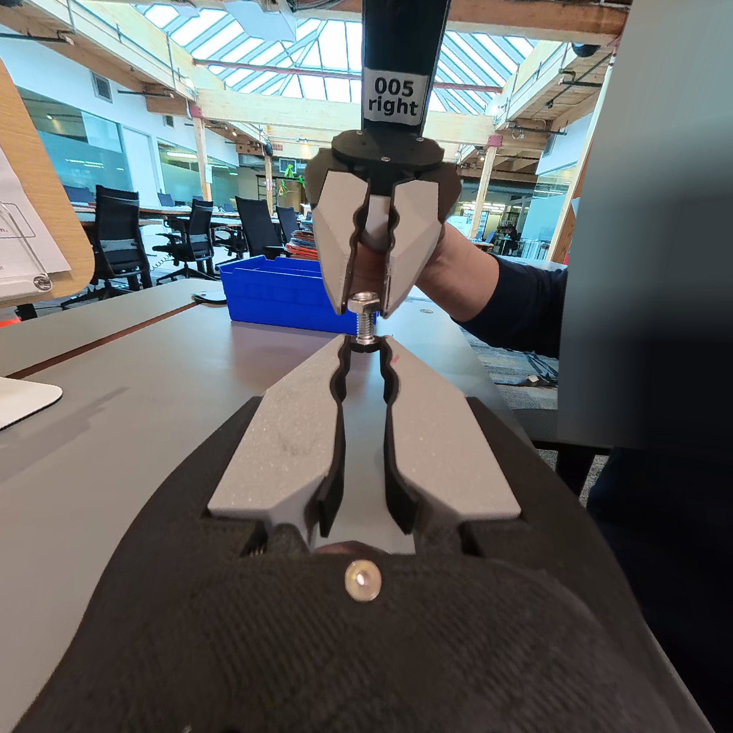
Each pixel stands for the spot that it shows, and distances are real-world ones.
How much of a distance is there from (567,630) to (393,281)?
0.120 m

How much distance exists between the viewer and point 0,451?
254mm

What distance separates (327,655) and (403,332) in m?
0.613

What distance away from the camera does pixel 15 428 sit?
28.0 centimetres

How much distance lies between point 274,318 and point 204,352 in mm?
161

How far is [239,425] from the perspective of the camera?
0.275 ft

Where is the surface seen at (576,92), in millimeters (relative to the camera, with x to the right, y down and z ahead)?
(3280, -4289, 4809)

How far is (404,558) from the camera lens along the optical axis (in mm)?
53

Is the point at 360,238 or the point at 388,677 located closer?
the point at 388,677

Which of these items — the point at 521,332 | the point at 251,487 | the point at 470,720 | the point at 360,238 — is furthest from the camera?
the point at 521,332

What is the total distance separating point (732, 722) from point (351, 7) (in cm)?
495.3

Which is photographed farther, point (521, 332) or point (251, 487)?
point (521, 332)

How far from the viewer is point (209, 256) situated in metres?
3.768

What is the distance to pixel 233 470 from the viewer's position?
7.2cm

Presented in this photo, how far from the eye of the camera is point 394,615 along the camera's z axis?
46 mm

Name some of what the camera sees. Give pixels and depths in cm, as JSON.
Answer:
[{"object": "grey table", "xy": [159, 396], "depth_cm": 34.6}, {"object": "silver hex nut", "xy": [363, 303], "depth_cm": 13.0}, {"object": "blue bin", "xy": [277, 297], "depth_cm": 56.3}, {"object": "silver bolt", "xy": [365, 327], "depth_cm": 13.7}]

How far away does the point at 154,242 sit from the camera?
4242 millimetres

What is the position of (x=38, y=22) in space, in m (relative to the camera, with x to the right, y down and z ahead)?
(-4.572, -4.796, 4.290)
